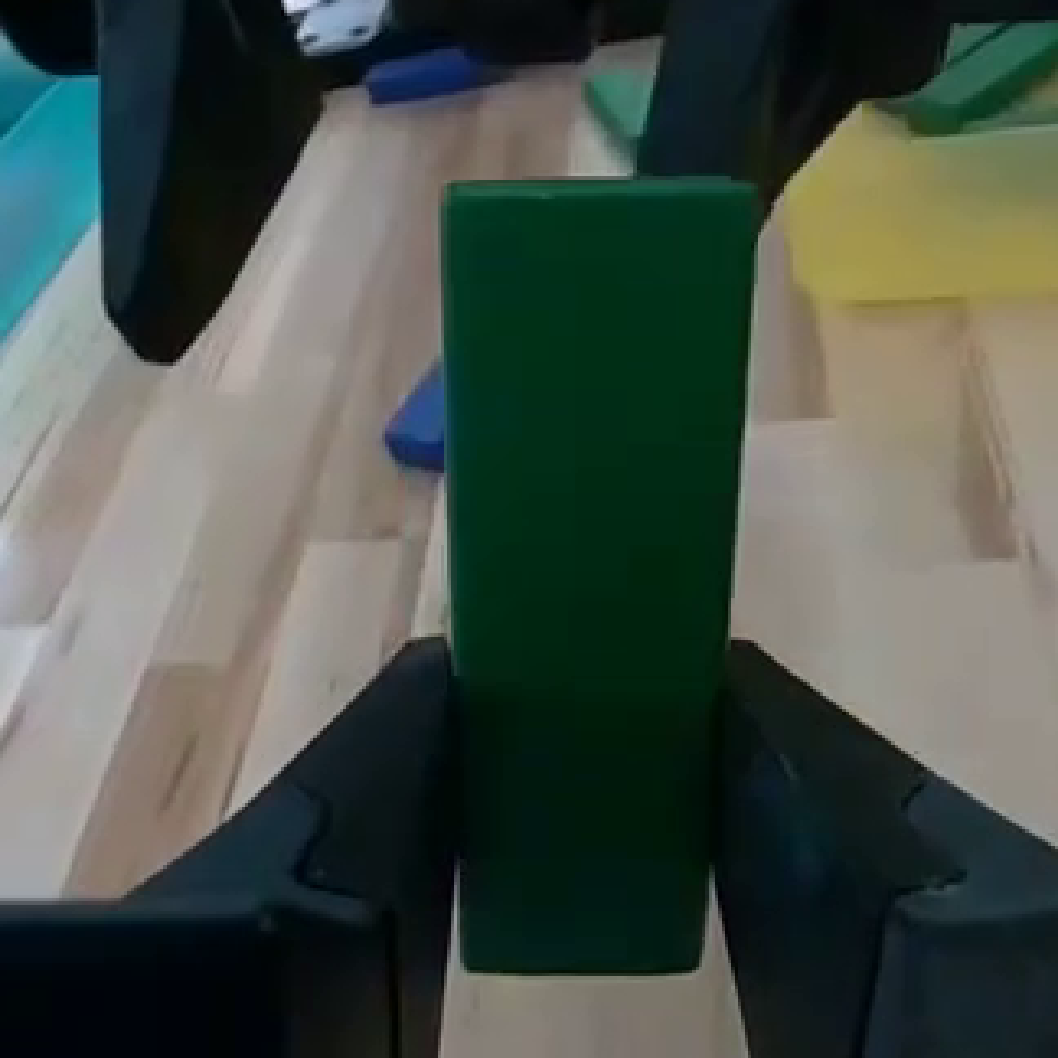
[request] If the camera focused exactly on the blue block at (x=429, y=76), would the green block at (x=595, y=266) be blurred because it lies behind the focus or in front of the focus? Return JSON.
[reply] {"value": "in front of the focus"}
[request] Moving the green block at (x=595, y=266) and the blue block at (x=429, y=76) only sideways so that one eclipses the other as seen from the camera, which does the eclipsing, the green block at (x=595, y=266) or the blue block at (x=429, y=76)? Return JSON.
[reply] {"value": "the green block"}
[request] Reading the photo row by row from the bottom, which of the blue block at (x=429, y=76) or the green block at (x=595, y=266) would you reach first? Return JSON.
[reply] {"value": "the green block"}
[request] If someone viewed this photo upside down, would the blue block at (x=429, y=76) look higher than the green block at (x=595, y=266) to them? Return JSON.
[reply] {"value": "no"}
